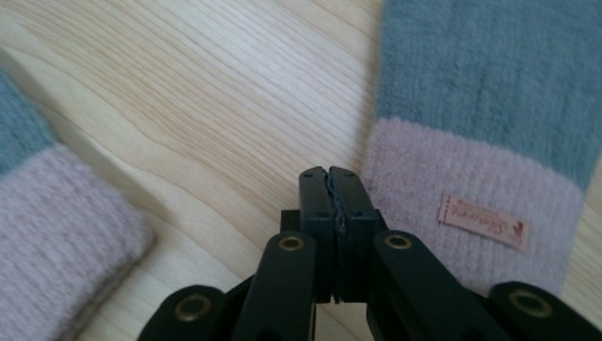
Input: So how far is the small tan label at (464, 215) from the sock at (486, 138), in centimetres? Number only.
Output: 3.0
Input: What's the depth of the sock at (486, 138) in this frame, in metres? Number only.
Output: 0.109
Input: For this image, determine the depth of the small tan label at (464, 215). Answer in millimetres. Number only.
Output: 101
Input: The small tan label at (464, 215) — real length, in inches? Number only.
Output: 1.2
